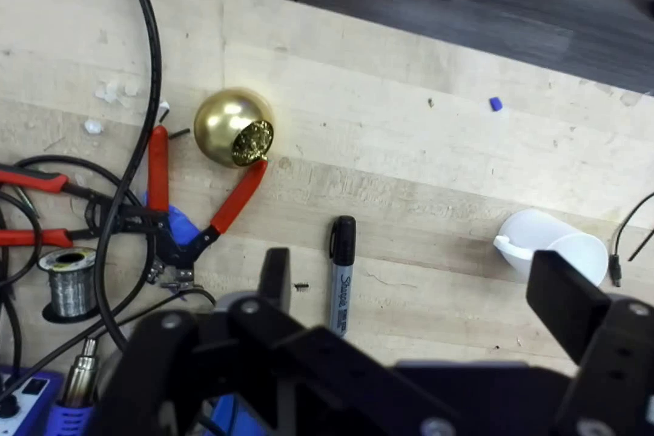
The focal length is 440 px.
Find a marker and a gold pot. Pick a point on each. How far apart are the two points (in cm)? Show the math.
Marker: at (342, 231), depth ≈ 44.7 cm
Gold pot: at (232, 123), depth ≈ 35.2 cm
Difference in the image plane ≈ 12.6 cm
Depth difference = 44.7 - 35.2 = 9.5 cm
Total distance = √(difference in the image plane² + depth difference²) = √(12.6² + 9.5²) = 15.8 cm
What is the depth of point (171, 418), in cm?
8.4
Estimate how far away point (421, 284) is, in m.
0.500
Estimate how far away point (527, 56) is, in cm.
133.0
